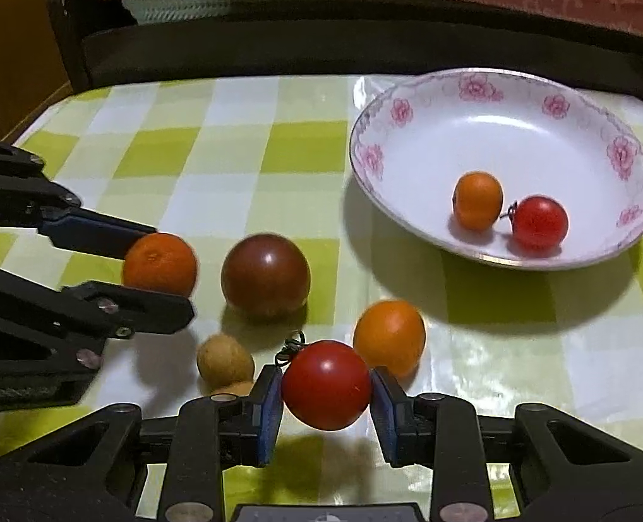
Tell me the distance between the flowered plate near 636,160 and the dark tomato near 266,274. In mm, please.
226 mm

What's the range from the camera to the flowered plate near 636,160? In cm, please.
23.2 cm

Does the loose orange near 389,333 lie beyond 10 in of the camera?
no

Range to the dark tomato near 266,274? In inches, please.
8.0 in

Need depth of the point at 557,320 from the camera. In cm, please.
20.7 cm

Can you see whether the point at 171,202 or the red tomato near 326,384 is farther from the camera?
the point at 171,202

